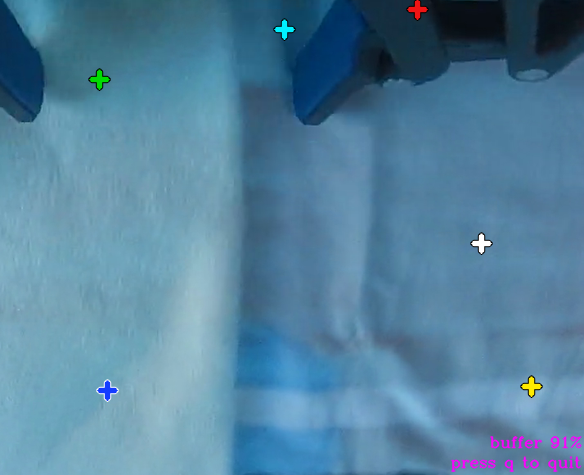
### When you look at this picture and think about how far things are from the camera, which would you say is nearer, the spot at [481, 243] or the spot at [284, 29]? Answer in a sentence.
Measured from the camera, the closer of the spot at [481, 243] and the spot at [284, 29] is the spot at [284, 29].

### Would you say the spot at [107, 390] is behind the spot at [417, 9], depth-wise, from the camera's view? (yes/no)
yes

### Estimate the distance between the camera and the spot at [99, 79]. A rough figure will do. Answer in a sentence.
Looking through the camera, the spot at [99, 79] is about 15 cm away.

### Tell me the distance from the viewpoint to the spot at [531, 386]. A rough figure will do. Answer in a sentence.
The image puts the spot at [531, 386] at a depth of 23 cm.

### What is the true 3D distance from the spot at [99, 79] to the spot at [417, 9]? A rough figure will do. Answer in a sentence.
The actual distance between the spot at [99, 79] and the spot at [417, 9] is close to 10 cm.

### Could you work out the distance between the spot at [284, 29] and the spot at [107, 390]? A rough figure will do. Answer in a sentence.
The spot at [284, 29] and the spot at [107, 390] sit about 15 cm from each other.

